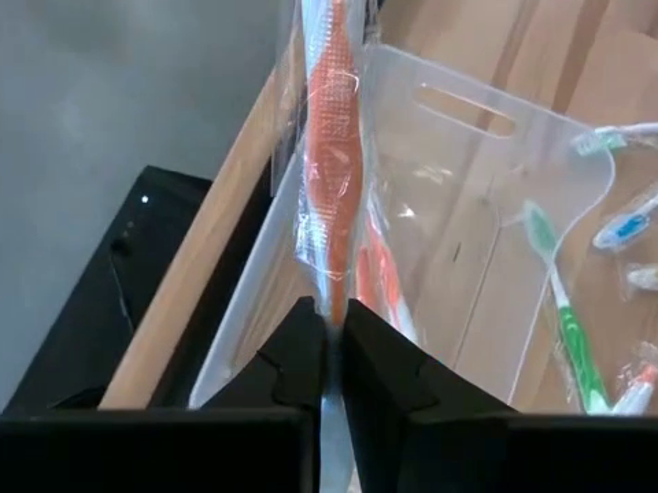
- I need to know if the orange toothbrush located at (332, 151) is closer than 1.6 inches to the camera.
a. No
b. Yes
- a.
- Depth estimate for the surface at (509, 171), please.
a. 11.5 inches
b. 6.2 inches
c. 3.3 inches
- a.
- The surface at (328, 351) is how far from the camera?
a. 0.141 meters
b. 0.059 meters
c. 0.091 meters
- c.
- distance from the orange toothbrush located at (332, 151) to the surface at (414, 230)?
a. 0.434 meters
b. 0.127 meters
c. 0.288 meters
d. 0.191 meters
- d.
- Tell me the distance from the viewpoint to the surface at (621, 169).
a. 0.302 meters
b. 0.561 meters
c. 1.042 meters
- a.
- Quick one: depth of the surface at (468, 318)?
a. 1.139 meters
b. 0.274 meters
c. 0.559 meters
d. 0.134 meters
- b.
